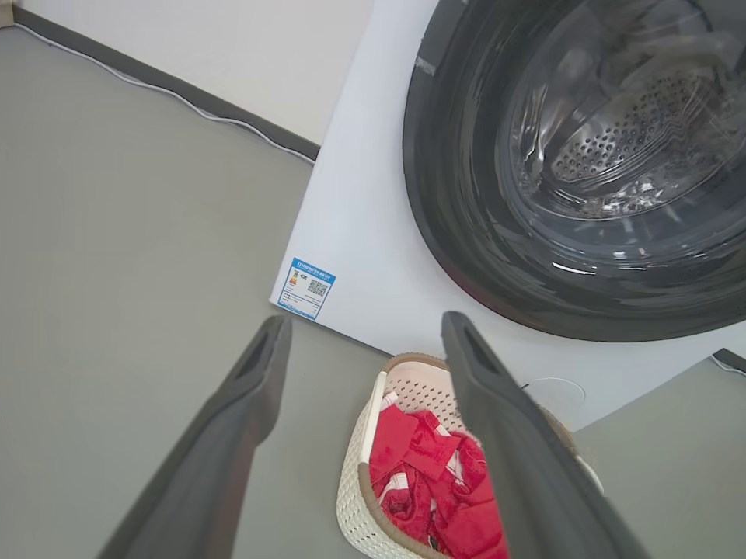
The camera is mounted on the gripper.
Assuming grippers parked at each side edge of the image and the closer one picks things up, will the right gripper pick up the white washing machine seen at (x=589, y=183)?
yes

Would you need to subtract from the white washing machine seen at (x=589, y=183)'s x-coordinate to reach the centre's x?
yes

